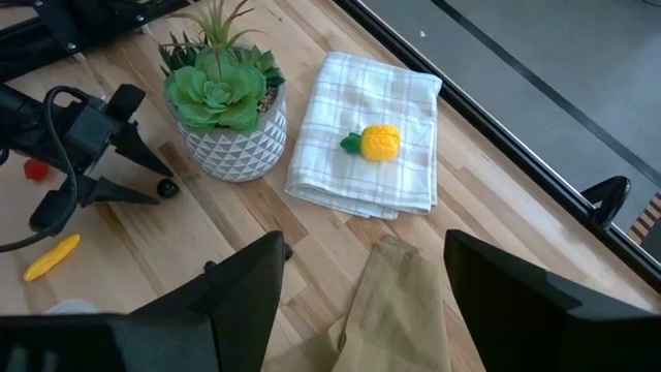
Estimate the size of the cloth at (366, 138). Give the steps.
Actual span ≈ 19.9 cm
Edge pixels: (302, 122), (434, 155)
Span in the image = √((434 - 302)² + (155 - 122)²) = 136 px
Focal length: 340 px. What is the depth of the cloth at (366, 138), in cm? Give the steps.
Distance = focal length × actual span / span in the image = 340 × 19.9 / 136 = 49.7 cm
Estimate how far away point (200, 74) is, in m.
0.34
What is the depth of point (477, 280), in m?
0.09
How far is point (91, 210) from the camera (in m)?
0.42
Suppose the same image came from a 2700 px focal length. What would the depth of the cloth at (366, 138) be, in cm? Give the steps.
Distance = focal length × actual span / span in the image = 2700 × 19.9 / 136 = 395.1 cm
